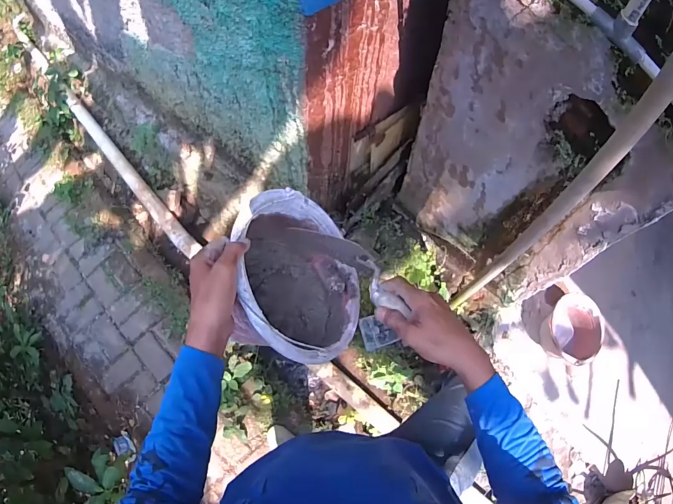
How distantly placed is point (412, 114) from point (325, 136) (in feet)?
1.114

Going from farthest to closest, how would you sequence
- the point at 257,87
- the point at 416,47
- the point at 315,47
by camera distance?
the point at 416,47
the point at 257,87
the point at 315,47

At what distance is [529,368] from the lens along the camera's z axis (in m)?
1.203

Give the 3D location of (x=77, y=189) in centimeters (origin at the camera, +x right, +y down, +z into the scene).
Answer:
(-132.0, -35.0, 165.0)

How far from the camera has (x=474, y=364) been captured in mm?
404

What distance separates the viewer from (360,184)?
117.9 centimetres

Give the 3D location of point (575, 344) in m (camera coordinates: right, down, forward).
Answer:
(0.851, 0.300, 1.131)

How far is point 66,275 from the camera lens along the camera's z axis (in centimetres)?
147.8

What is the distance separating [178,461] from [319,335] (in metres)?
0.295

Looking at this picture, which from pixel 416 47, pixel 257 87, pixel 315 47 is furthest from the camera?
pixel 416 47

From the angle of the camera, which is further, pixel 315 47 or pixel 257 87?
pixel 257 87

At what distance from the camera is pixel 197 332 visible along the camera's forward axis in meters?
0.385

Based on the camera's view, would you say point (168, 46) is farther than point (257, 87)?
Yes

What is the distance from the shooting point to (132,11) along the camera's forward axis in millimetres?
899

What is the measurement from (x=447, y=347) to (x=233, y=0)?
2.175ft

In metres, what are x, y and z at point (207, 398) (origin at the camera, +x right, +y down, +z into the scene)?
(-0.137, 0.161, 0.382)

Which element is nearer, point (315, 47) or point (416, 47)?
point (315, 47)

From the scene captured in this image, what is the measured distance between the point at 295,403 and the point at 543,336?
0.966 m

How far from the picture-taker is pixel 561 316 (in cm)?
121.8

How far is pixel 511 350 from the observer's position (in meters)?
1.234

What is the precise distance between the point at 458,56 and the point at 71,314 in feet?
5.629

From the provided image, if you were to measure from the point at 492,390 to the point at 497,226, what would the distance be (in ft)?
2.310

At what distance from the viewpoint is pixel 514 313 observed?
126.3cm
